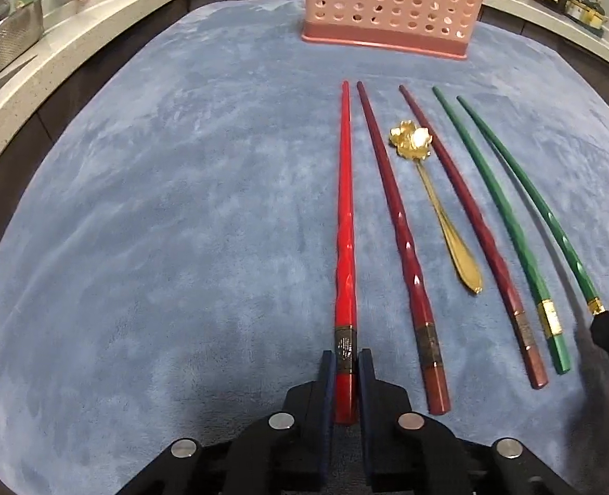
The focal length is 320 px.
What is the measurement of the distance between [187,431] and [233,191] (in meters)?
0.124

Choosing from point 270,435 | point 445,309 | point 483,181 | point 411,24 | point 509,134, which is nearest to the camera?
point 270,435

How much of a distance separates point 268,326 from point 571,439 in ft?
0.517

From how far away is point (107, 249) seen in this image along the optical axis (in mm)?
159

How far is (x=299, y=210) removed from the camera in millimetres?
165

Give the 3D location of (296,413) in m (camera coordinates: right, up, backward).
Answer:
(-0.003, -0.047, -0.083)

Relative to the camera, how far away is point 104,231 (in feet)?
0.544

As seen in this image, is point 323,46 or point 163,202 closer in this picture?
point 163,202

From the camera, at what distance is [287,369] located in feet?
0.405

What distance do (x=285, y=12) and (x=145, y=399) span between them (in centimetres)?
46.5

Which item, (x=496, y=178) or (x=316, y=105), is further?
(x=316, y=105)

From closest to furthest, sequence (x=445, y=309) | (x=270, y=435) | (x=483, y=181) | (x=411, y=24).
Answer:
1. (x=270, y=435)
2. (x=445, y=309)
3. (x=483, y=181)
4. (x=411, y=24)

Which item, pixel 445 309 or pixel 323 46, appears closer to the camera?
pixel 445 309

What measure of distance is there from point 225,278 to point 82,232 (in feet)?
0.360

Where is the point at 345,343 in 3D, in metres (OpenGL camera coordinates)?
(0.016, -0.039, -0.125)

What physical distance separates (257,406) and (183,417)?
3.3 centimetres

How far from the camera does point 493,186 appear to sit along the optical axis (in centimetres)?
17.0

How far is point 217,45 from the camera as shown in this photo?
301 millimetres

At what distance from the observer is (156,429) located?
0.362ft

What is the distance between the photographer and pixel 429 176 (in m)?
0.178

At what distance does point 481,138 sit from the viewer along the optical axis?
0.660 feet

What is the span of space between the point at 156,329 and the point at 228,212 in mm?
70

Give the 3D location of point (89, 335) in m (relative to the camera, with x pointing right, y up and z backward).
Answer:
(-0.112, -0.041, -0.133)
